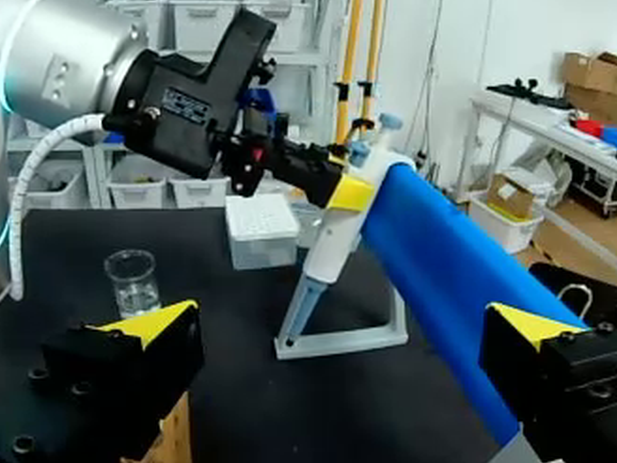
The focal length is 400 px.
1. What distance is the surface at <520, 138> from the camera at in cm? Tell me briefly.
Estimated at 277 cm.
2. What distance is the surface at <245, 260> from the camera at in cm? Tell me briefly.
Estimated at 61 cm.
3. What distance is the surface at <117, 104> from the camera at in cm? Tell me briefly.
Estimated at 22 cm.
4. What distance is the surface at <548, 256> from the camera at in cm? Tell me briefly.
Estimated at 205 cm.
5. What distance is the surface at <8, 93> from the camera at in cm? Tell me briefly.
Estimated at 20 cm.
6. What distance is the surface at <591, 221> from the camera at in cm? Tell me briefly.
Estimated at 245 cm.
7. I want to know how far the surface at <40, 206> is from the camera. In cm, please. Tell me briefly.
Roughly 165 cm.
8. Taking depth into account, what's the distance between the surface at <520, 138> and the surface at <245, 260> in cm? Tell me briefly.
Around 290 cm, point to point.
